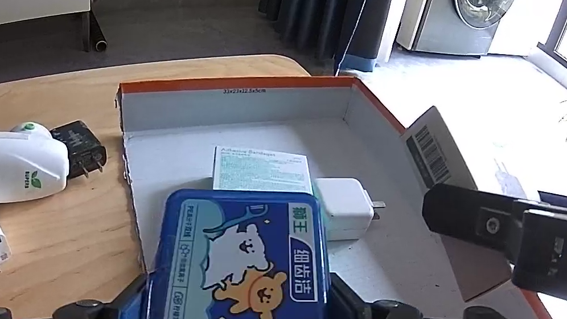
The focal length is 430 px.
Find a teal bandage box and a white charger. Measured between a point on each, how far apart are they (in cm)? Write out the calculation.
Teal bandage box: at (260, 168), depth: about 29.2 cm
White charger: at (346, 208), depth: about 27.7 cm
Offset in the image plane: about 6.3 cm
Depth offset = 29.2 - 27.7 = 1.5 cm
Distance = sqrt(offset in the image plane^2 + depth offset^2) = sqrt(6.3^2 + 1.5^2) = 6.5 cm
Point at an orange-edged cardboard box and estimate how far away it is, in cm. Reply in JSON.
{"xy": [240, 85], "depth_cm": 35.9}
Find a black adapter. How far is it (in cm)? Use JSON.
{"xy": [81, 148], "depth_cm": 30.4}
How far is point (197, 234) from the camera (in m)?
0.136
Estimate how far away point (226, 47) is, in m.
1.376
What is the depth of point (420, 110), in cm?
128.2
